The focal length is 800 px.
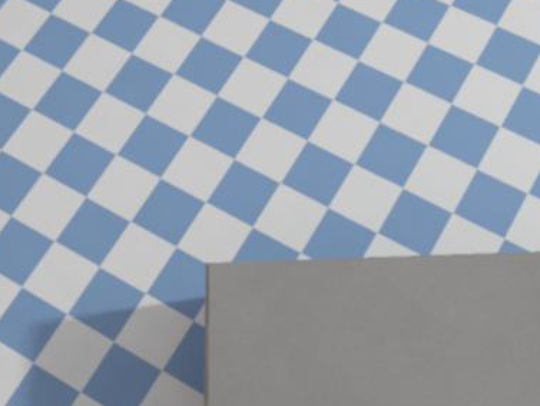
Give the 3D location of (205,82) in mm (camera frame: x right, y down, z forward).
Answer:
(-15, -28, 191)

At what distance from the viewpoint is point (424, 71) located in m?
0.189

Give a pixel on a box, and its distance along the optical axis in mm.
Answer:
[469, 399], 137 mm

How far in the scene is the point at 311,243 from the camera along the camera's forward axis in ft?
0.568

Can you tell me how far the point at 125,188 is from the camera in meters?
0.181

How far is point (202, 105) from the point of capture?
7.41 inches

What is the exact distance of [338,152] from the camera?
0.181 m

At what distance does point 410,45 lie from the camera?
19.2cm

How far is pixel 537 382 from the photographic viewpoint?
138 millimetres

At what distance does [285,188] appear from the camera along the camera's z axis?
0.586 feet

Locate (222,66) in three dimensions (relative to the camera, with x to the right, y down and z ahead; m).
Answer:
(-0.011, -0.032, 0.192)
